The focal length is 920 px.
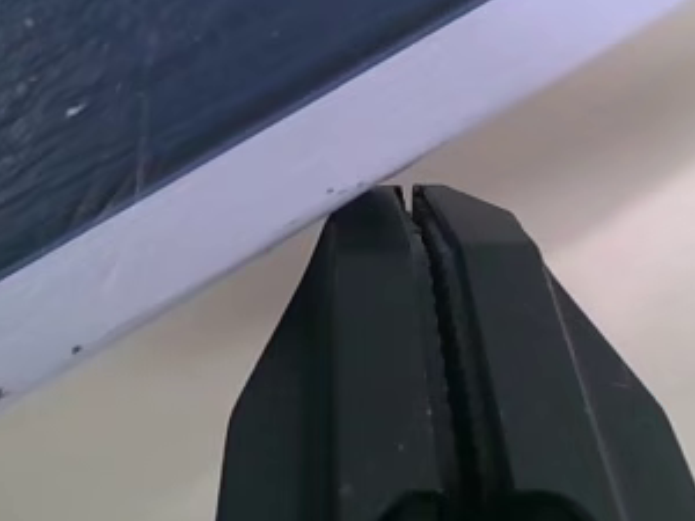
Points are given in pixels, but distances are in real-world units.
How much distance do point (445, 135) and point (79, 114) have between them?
3.3 cm

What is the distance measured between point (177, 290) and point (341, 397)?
0.063 ft

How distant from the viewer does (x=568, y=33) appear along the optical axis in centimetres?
8.2

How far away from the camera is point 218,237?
79mm

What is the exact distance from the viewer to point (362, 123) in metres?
0.080

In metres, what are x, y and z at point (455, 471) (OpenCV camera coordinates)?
(0.008, 0.015, 0.067)

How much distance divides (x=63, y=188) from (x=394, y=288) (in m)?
0.031

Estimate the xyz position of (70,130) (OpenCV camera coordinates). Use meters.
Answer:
(-0.025, -0.012, 0.081)

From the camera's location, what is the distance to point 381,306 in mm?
74

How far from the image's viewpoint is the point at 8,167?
0.264ft

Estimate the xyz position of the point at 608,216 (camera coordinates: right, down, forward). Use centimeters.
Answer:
(3.8, -0.7, 13.5)

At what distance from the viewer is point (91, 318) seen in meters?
0.076

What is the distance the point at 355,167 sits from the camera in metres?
0.080

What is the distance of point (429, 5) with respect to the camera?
0.086 metres

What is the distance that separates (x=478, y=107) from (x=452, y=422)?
0.028 m

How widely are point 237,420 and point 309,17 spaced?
38 mm

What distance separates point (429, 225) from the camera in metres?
0.082
